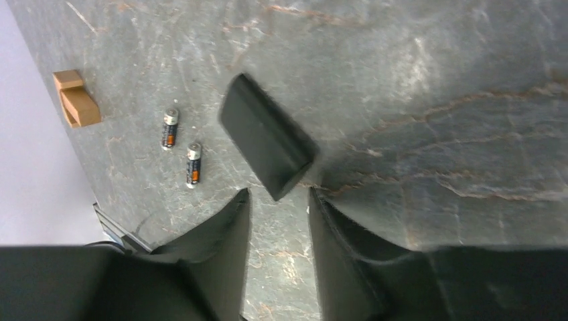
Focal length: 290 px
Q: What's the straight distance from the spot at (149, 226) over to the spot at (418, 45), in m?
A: Approx. 0.411 m.
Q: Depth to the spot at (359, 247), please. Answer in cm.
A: Approx. 7.4 cm.
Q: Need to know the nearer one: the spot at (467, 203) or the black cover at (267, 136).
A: The spot at (467, 203).
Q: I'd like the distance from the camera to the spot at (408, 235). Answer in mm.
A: Approx. 123 mm.
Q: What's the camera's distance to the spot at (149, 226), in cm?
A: Approx. 40.6 cm.
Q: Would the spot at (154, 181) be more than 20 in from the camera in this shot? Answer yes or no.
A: No.
